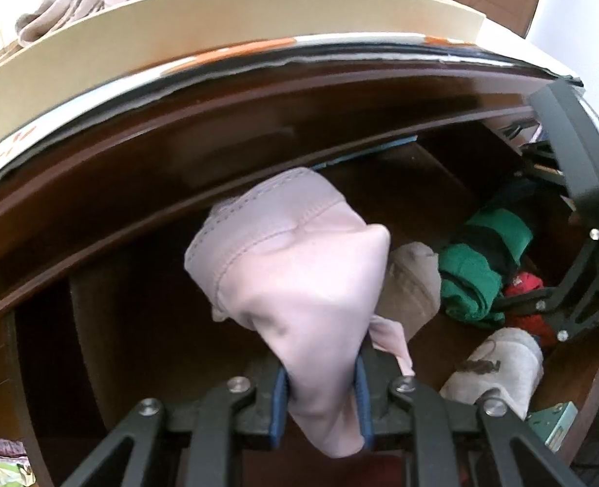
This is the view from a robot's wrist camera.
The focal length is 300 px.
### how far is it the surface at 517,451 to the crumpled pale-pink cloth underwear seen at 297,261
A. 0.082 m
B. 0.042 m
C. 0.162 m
A.

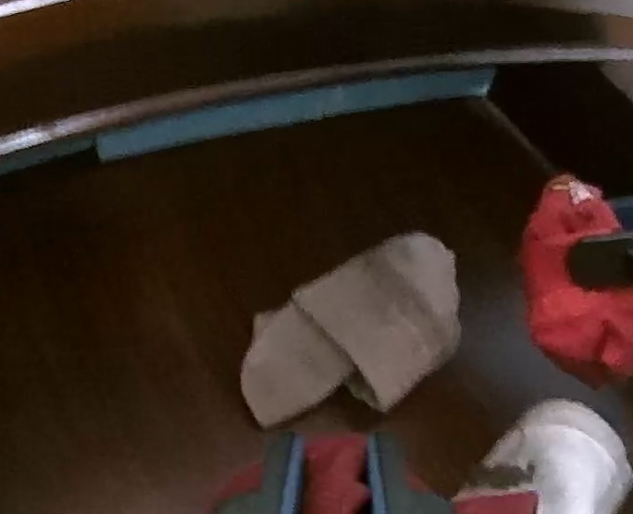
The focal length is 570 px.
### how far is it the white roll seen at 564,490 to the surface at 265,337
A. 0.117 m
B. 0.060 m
A.

